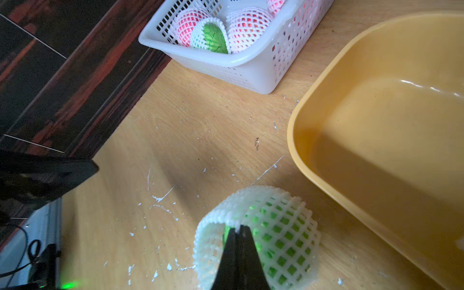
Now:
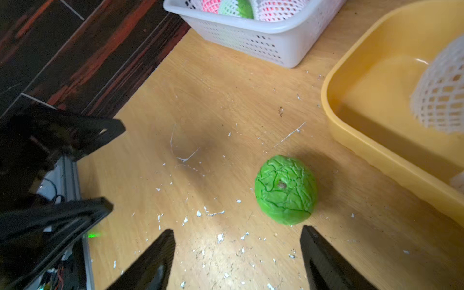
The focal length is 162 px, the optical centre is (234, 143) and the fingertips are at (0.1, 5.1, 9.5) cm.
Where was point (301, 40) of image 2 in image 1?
[270, 66]
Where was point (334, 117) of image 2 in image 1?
[299, 162]
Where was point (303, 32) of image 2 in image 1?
[270, 59]
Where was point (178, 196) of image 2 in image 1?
[150, 244]
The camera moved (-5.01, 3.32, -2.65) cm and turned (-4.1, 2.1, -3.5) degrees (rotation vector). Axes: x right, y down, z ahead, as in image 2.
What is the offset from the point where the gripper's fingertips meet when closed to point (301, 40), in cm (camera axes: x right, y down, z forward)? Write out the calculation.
In image 1: (270, 66)
Lens distortion: small
Without the rotation = (270, 66) rotated by (4.1, -2.1, 3.5) degrees = (270, 54)
Disparity in x = 270 - 301 = -31 px
Pixels from centre = 270 - 234 = 36 px
Depth = (focal length * move right - pixels from centre * move ahead) / disparity = (162 * (-5.01) - 36 * (-2.65)) / (-31) = (-811.62 - (-95.4)) / (-31) = -716.22 / (-31) = 23.1 cm
Right of the camera ~ 9.5 cm
Down from the camera ~ -13.7 cm
From the fingertips = (right, down, depth) - fingertips = (9.5, -13.7, 23.1) - (0.1, 5.1, 9.5) = (9.4, -18.8, 13.6) cm
Would the fingertips close on that exact spot? no
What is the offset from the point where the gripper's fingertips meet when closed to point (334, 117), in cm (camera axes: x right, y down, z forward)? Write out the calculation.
In image 1: (299, 162)
Lens distortion: small
Without the rotation = (299, 162) rotated by (4.1, -2.1, 3.5) degrees = (291, 154)
Disparity in x = 291 - 334 = -43 px
Pixels from centre = 291 - 234 = 57 px
Depth = (focal length * move right - pixels from centre * move ahead) / disparity = (162 * (-5.01) - 57 * (-2.65)) / (-43) = (-811.62 - (-151.05)) / (-43) = -660.57 / (-43) = 15.4 cm
Right of the camera ~ 9.4 cm
Down from the camera ~ -2.3 cm
From the fingertips = (right, down, depth) - fingertips = (9.4, -2.3, 15.4) - (0.1, 5.1, 9.5) = (9.3, -7.4, 5.9) cm
Would the fingertips close on that exact spot? no
